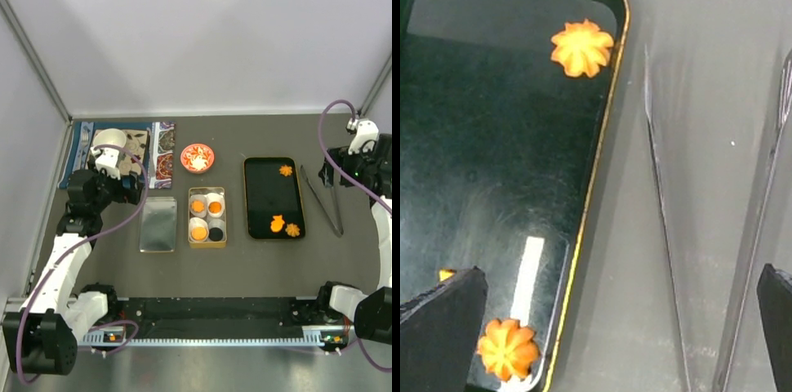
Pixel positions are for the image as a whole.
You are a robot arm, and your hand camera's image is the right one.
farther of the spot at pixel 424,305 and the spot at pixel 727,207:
The spot at pixel 727,207.
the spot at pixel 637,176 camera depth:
0.361 meters.
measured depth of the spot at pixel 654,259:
0.354 meters.
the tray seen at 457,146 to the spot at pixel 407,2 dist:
0.119 meters.
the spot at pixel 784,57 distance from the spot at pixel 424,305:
0.328 meters.
